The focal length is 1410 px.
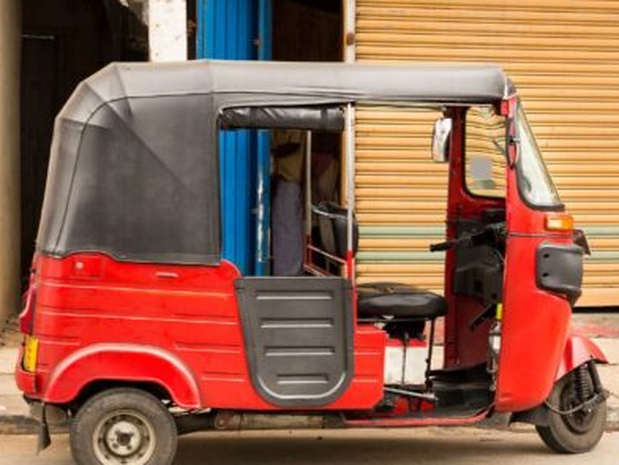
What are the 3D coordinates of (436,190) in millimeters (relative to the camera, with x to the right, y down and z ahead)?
(1018, -336, 11263)

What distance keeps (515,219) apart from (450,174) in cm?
107

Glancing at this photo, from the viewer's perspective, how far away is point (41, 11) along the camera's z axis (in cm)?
1483

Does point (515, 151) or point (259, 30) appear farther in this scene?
point (259, 30)

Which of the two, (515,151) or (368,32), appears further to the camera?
(368,32)

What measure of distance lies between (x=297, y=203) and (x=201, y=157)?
157 centimetres

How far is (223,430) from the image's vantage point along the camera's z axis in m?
8.64

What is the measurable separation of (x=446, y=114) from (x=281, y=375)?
1.81m

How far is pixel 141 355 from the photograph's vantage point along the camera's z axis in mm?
6841

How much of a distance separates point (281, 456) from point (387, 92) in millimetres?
2171

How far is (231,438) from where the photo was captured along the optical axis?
8389 millimetres

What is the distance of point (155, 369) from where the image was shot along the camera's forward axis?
6858mm

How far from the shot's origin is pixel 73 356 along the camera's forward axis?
680 centimetres

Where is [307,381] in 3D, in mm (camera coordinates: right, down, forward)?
(-12, 737, 6957)

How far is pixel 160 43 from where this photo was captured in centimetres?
1080

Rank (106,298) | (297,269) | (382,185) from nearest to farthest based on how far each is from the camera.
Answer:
(106,298), (297,269), (382,185)

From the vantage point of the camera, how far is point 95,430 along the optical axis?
6837mm

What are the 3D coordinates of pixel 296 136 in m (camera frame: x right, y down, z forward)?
(-0.08, -0.56, 8.25)

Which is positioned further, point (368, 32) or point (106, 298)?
point (368, 32)

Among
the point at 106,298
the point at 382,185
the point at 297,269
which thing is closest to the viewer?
the point at 106,298

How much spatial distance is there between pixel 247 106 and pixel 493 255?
1669 mm

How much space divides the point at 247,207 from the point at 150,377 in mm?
4647

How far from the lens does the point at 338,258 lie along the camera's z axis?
7.12m
